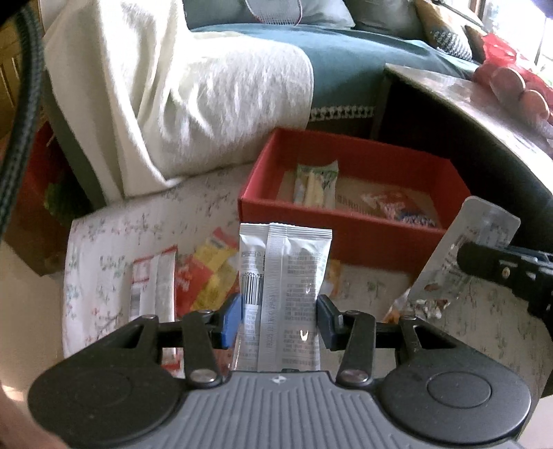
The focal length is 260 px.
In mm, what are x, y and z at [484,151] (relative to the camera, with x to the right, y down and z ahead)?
(280, -119, 250)

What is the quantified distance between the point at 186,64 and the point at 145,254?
0.256 metres

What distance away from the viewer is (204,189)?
13.71 inches

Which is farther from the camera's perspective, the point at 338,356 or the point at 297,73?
the point at 297,73

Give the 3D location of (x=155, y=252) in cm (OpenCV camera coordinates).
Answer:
(-14.1, 1.5, 27.2)

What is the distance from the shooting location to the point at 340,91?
34.7cm

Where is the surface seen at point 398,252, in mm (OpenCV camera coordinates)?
(122, 13, 242)

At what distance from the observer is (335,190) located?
13.96 inches

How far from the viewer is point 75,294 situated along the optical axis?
0.227 metres

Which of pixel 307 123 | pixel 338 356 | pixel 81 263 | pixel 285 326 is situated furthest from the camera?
pixel 307 123

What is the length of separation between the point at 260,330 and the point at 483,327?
0.270m

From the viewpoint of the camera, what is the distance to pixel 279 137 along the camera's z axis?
35.5 centimetres

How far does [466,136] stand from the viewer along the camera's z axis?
0.884 ft

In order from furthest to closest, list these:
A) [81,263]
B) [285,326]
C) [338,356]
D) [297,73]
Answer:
1. [297,73]
2. [81,263]
3. [338,356]
4. [285,326]

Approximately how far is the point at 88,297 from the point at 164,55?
0.981ft

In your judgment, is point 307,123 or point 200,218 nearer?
point 200,218

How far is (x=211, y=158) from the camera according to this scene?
332 mm

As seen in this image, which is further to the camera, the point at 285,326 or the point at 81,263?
the point at 81,263

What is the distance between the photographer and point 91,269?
0.249 m

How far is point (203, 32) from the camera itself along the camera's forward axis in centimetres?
44.6

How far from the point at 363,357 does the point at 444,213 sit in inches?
13.18

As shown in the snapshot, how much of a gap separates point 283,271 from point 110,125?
0.272 meters

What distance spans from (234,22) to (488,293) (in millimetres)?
877
